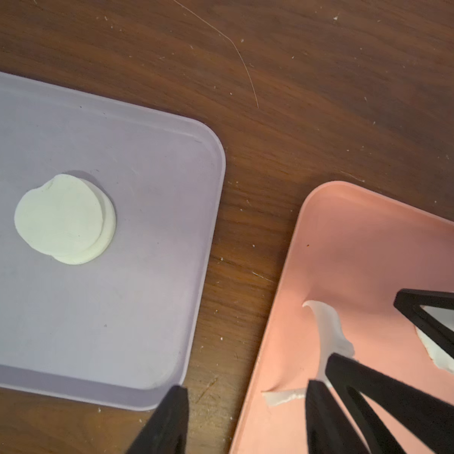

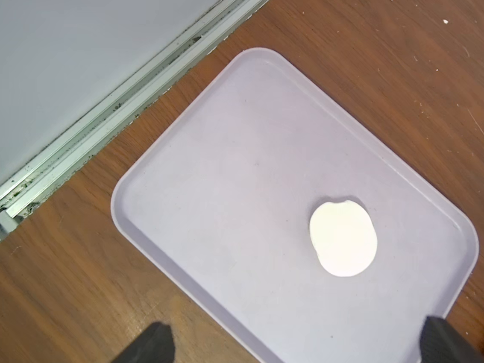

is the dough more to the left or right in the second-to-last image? left
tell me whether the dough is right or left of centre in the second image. right
